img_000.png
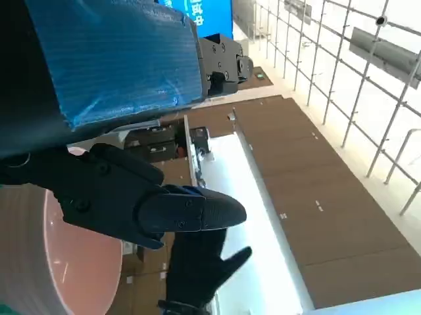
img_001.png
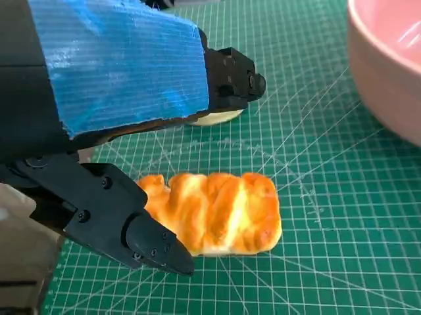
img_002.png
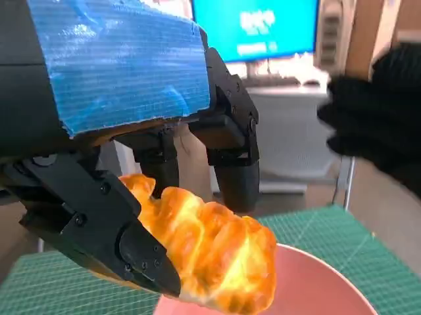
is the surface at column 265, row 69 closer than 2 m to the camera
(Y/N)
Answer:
Y
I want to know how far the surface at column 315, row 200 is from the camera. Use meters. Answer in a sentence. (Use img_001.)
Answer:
I'd estimate 0.20 m.
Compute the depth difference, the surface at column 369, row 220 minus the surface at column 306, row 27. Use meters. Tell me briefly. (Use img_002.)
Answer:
0.27 m behind.
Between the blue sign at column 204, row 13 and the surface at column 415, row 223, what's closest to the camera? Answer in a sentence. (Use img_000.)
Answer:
It looks like the blue sign at column 204, row 13 is nearer.
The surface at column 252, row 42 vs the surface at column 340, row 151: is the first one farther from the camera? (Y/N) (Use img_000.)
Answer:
Y
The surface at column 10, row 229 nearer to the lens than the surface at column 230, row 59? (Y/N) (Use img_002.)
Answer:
N
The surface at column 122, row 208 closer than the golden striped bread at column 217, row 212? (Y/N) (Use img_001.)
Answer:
Y
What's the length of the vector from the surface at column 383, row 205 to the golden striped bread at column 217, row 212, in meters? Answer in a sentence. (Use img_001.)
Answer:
The distance is about 0.13 m.
